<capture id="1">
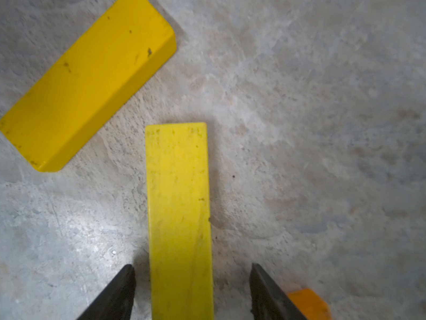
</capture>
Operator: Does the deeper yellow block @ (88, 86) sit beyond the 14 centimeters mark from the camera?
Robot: no
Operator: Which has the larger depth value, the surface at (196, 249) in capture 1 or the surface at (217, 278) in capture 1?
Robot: surface at (217, 278) in capture 1
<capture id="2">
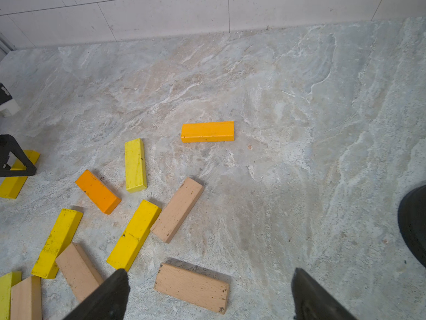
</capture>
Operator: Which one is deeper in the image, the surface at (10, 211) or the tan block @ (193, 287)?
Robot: surface at (10, 211)
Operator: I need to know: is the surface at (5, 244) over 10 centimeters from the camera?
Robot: yes
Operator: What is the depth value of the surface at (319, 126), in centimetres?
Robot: 31.3
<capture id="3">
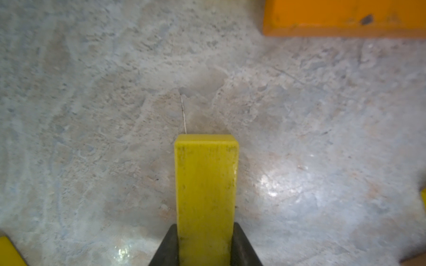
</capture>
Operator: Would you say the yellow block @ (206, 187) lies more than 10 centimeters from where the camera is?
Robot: no
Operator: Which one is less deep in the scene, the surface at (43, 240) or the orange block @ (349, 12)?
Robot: orange block @ (349, 12)
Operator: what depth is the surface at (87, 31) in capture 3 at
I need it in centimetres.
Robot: 7.1
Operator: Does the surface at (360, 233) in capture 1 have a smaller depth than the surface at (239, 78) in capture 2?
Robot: yes
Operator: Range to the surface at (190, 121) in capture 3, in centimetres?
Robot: 7.9
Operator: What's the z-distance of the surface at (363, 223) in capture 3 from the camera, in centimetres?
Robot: 8.9
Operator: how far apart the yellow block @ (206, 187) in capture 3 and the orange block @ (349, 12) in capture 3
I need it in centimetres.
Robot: 8.0
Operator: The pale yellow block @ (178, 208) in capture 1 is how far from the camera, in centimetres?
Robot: 7.8
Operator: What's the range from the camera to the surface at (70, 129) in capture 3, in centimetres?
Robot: 8.1
